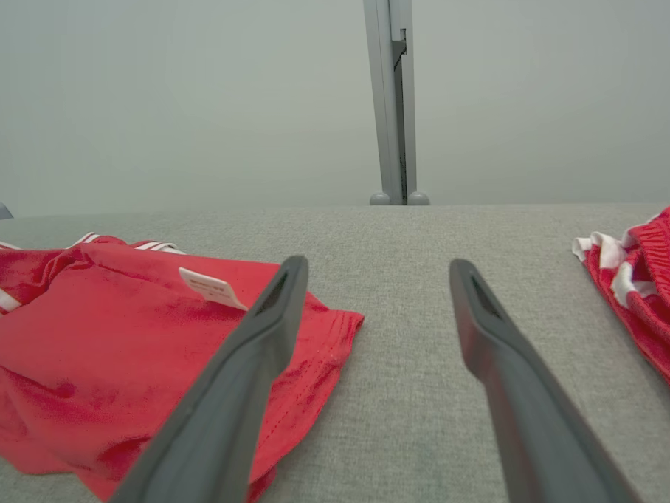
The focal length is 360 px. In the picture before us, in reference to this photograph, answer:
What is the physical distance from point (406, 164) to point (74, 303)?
513mm

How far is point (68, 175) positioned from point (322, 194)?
582mm

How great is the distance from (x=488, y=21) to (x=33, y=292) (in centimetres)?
57.2

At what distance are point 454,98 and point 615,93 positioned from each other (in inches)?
9.09

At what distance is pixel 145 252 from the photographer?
0.232 meters

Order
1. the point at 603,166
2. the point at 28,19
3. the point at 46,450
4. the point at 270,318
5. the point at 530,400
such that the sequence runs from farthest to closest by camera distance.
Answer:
the point at 28,19, the point at 603,166, the point at 46,450, the point at 270,318, the point at 530,400

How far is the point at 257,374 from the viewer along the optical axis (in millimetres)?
75

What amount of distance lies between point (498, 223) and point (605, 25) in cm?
37.1

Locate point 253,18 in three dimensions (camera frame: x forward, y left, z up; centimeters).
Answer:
(55.3, 12.3, 35.4)

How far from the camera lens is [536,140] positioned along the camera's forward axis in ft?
1.734

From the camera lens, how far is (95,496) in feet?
0.527

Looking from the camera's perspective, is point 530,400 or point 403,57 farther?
point 403,57

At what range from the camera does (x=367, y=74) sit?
0.551 m

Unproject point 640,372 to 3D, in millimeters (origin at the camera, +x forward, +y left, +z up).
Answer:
(155, -149, -60)

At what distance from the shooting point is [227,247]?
0.326 meters

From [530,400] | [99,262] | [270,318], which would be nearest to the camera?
[530,400]

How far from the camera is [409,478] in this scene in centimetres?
14.2

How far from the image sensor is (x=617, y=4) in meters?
0.404

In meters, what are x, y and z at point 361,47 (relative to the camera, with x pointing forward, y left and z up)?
(0.531, -0.039, 0.306)

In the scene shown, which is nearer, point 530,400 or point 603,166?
point 530,400

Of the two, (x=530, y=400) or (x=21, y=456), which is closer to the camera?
(x=530, y=400)

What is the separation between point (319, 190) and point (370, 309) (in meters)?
0.493

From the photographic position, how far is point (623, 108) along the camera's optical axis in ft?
1.527
